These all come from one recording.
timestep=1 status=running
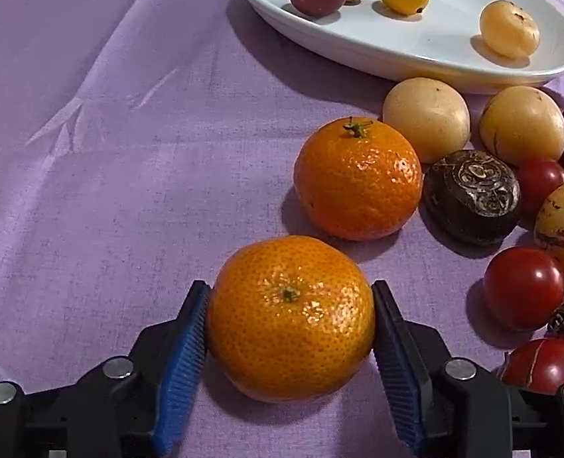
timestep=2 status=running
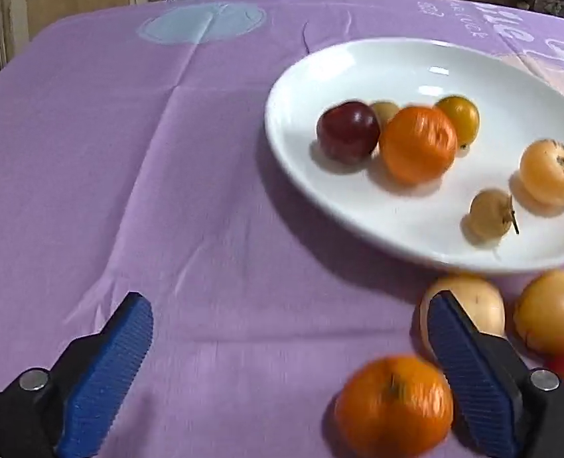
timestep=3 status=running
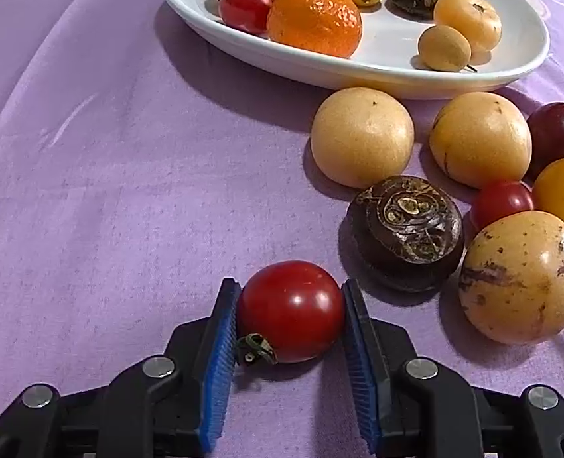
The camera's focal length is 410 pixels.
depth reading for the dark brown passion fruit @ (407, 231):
12.8 cm
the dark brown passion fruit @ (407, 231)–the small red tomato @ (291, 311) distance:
4.9 cm
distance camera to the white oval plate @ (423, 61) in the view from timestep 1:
17.2 cm
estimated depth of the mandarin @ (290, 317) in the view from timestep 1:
9.5 cm
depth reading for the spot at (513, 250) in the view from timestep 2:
20.9 cm
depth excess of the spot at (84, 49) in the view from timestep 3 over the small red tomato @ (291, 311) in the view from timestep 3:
11.7 cm
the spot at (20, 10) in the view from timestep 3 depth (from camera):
26.5 cm
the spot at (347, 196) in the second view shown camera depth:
24.1 cm
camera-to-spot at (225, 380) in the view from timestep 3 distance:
9.5 cm
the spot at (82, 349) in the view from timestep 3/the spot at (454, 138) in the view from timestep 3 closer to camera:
the spot at (82, 349) in the view from timestep 3
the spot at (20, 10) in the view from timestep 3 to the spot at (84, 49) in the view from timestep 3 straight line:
13.3 cm
